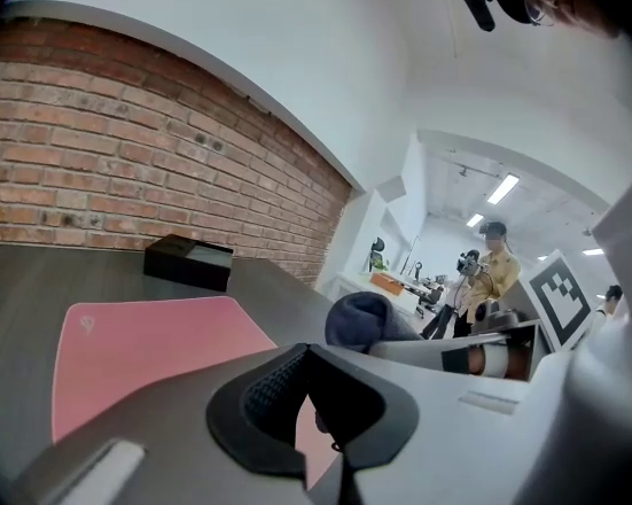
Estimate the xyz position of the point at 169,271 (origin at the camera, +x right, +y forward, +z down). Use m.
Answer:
(-0.408, 0.388, 0.048)

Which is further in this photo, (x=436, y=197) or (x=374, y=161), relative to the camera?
(x=436, y=197)

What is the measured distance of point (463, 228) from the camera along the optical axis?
13.606ft

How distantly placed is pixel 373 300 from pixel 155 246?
56.0 cm

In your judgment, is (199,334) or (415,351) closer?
(415,351)

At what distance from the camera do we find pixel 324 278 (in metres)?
1.451

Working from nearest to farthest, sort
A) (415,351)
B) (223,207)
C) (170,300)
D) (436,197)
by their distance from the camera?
(415,351), (170,300), (223,207), (436,197)

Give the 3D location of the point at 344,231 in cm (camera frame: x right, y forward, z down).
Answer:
(23.4, 140.2, -17.4)

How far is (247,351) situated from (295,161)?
887mm

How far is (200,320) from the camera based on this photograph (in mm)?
316

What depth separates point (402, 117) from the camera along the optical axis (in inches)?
48.66

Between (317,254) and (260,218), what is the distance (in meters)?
0.616

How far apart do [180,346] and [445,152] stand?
3679 millimetres

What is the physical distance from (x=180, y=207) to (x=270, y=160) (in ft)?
1.460

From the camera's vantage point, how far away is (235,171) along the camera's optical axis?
0.643 metres

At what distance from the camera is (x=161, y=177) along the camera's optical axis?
0.433 metres

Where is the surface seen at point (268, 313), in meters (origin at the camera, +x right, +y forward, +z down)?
(-0.132, 0.459, 0.174)

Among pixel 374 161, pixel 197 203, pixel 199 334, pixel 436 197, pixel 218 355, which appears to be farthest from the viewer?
pixel 436 197

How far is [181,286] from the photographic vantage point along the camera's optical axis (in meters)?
0.398

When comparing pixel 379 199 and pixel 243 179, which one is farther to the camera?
pixel 379 199

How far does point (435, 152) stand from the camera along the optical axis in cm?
246.1

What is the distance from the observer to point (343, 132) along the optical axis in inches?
33.40

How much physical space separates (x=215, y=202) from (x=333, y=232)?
970mm
